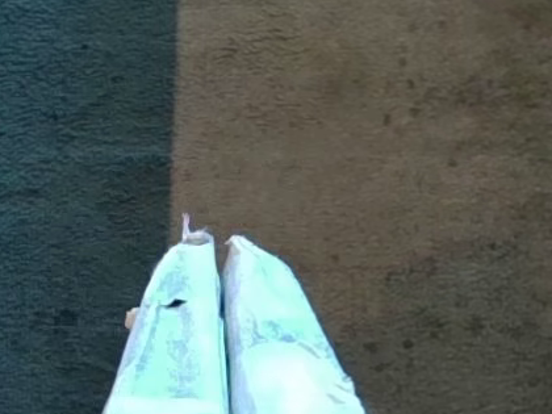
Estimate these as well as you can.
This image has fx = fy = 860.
how far apart pixel (510,372) and pixel (375,33)
[centimetres] Answer: Straight line: 26.1 cm.
Tell me the distance from the viewpoint to pixel (375,33). [centimetres] Answer: 65.5 cm from the camera.
What is the depth value of pixel (493,253) in centimetres? Answer: It's roughly 63.5 cm from the lens.
Please report the distance between the lens and pixel (255,59). [centimetres] Answer: It's about 64.0 cm away.
Let me know the depth of pixel (479,200). [centimetres] Answer: Roughly 64.1 cm.
What's the camera's distance to pixel (418,142) in centimetres? Answer: The camera is 64.3 cm from pixel (418,142).
How far is pixel (167,28) from where the picture was taken in centimetres? Answer: Close to 63.6 cm.
What's the distance to pixel (510,372) from the camera position in centimetres? Answer: About 62.1 cm from the camera.
